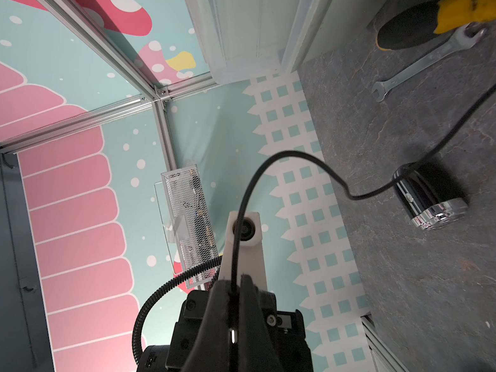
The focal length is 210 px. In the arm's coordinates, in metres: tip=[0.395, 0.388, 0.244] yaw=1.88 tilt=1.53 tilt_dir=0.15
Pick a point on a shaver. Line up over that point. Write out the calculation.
Shaver: pixel (427, 200)
Spot straight below the gripper: right of the image
Offset right in the image ≈ 0.068 m, ignoring height (the point only appears left of the landing spot because of the viewpoint)
Offset up in the image ≈ -0.133 m
Image right, in the arm's axes = (cos(yaw), sin(yaw)) = (cos(1.88), sin(1.88)) = (-0.304, 0.953)
Image up, in the arm's axes = (-sin(yaw), cos(yaw)) = (-0.953, -0.304)
Move = offset right × image right + offset up × image up = 0.068 × (-0.304, 0.953) + (-0.133) × (-0.953, -0.304) = (0.106, 0.105) m
Goal = tip + move = (0.395, 0.388) + (0.106, 0.105) = (0.501, 0.493) m
Distance to move = √(0.106² + 0.105²) = 0.149 m
Already lined up (within 0.02 m)? 0.149 ≥ 0.02, so no
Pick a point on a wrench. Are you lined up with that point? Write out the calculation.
Wrench: pixel (424, 64)
Spot straight below the gripper: right of the image
Offset right in the image ≈ -0.058 m
Offset up in the image ≈ -0.165 m
Image right, in the arm's axes = (cos(yaw), sin(yaw)) = (cos(1.88), sin(1.88)) = (-0.304, 0.953)
Image up, in the arm's axes = (-sin(yaw), cos(yaw)) = (-0.953, -0.304)
Move = offset right × image right + offset up × image up = -0.058 × (-0.304, 0.953) + (-0.165) × (-0.953, -0.304) = (0.175, -0.005) m
Goal = tip + move = (0.395, 0.388) + (0.175, -0.005) = (0.570, 0.383) m
Distance to move = √(0.175² + (-0.005)²) = 0.175 m
Lined up (within 0.02 m)? 0.175 ≥ 0.02, so no
